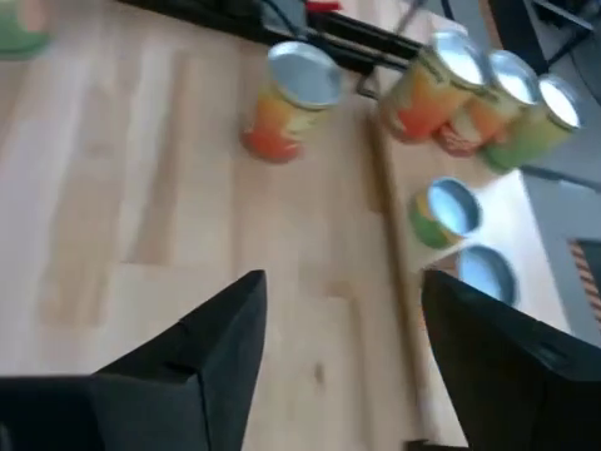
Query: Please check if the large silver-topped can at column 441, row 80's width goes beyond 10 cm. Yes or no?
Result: no
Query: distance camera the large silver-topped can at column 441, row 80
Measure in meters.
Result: 0.371
